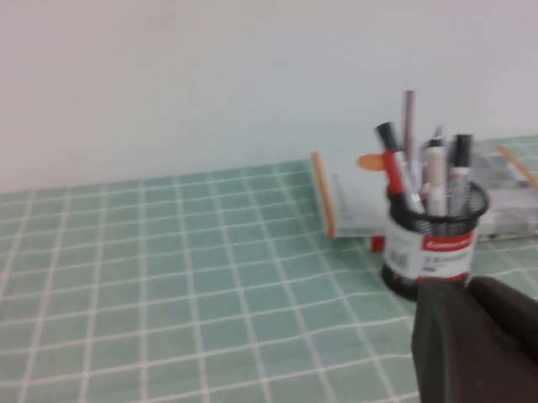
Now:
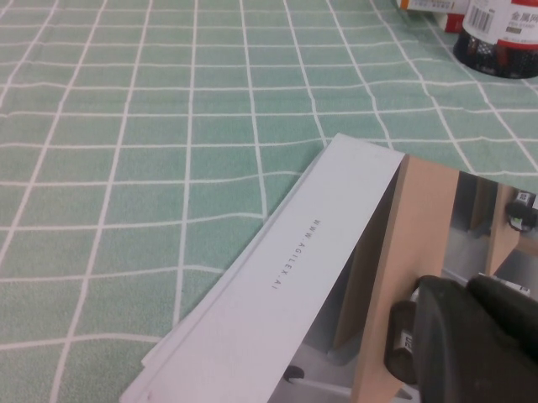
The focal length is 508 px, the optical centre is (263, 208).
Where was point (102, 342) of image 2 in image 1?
out of view
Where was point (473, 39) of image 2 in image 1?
[396, 272]
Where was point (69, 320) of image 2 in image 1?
out of view
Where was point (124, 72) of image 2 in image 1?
[75, 355]
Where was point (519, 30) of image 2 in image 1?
[433, 269]
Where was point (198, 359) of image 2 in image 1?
out of view
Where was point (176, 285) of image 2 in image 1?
out of view
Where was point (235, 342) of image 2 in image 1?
out of view
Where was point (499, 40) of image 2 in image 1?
[418, 277]
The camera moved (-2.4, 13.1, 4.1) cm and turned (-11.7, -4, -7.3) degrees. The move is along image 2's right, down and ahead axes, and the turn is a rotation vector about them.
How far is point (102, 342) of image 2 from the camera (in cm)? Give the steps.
Match in image 1: out of view, so can't triangulate
Estimated depth: about 24.2 cm
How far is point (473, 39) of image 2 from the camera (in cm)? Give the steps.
Match in image 1: (396, 272)
Lens distortion: small
Without the rotation = (396, 272) rotated by (11.7, 4, 7.3) degrees = (431, 187)
Shift in y = 187 - 39 = 148 px
Pixels from centre = 187 - 208 = -21 px
Depth = (focal length * move down - pixels from centre * move ahead) / shift = (508 * 13.1 - (-21) * 4.1) / 148 = (6654.8 - (-86.1)) / 148 = 6740.9 / 148 = 45.5 cm
